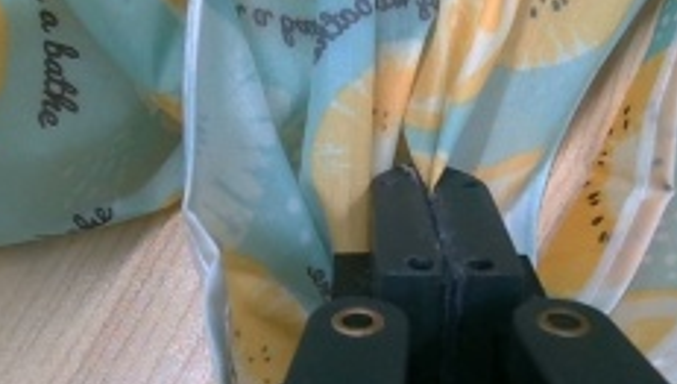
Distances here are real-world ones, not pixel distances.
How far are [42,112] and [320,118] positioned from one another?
0.041 metres

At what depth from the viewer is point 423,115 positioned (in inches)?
3.85

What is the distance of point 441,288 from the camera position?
7.7 centimetres

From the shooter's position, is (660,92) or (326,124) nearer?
(326,124)

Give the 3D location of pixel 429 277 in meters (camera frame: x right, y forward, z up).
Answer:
(0.011, 0.076, -0.010)

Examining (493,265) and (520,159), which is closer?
(493,265)

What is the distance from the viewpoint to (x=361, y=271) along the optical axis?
0.088 m

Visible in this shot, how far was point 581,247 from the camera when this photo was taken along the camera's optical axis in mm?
101

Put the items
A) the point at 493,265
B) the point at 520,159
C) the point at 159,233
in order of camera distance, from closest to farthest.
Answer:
the point at 493,265 → the point at 520,159 → the point at 159,233

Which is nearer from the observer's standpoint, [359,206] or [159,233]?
[359,206]

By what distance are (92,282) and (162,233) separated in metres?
0.015

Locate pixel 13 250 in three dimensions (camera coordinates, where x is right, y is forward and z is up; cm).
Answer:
(-6.1, 12.0, -1.1)

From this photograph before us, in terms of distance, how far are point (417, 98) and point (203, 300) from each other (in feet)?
0.150

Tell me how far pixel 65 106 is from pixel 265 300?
0.042 metres

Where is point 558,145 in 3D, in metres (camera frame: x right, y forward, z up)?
(0.036, 0.102, 0.008)

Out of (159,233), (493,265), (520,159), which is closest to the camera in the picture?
(493,265)

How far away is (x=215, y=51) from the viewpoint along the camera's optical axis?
0.093 m

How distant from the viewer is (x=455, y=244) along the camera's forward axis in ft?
0.270

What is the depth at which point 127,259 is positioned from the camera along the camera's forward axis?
0.119 m

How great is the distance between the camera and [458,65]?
0.097 m

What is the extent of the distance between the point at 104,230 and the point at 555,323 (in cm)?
8.5

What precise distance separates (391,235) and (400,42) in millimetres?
32

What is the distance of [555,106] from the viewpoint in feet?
0.329
